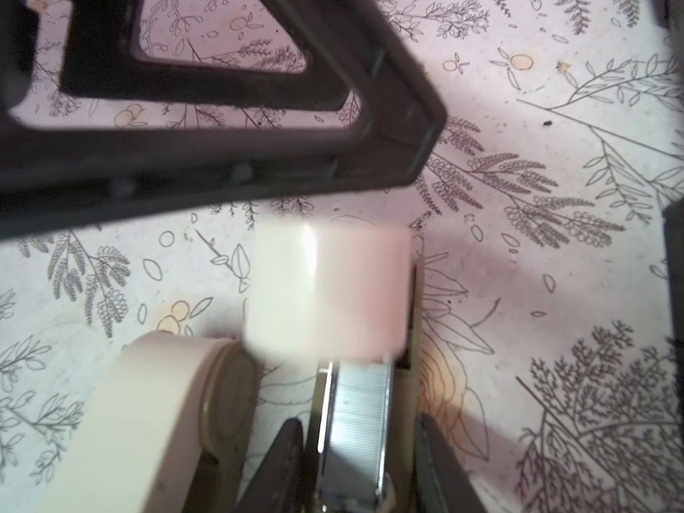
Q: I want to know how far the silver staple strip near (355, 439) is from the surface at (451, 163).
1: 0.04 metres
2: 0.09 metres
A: 2
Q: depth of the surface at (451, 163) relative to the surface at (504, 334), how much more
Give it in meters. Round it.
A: 0.02 metres
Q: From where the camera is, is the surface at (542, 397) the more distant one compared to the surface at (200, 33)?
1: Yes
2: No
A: 2
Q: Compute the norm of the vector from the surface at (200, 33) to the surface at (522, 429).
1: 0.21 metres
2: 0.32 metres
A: 1
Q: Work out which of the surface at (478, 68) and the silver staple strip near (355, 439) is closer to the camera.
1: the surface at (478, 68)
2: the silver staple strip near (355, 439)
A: 2
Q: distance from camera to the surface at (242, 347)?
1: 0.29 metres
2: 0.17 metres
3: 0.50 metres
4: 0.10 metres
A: 4
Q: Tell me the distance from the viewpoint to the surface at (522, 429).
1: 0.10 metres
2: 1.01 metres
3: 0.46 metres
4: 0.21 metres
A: 1
